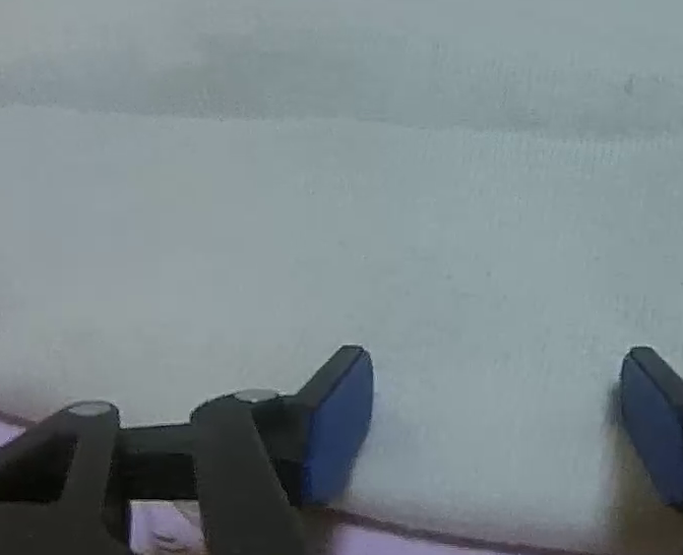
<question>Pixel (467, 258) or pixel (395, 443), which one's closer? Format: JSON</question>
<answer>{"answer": "pixel (395, 443)"}</answer>
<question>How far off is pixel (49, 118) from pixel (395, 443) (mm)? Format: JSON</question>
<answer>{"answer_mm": 175}</answer>
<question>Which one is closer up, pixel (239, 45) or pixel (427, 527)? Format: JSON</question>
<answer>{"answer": "pixel (427, 527)"}</answer>
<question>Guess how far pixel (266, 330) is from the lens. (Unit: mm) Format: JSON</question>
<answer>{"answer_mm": 183}</answer>
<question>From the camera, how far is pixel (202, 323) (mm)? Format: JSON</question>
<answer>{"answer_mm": 188}</answer>
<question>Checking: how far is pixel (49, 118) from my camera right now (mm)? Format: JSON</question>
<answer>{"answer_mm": 255}</answer>
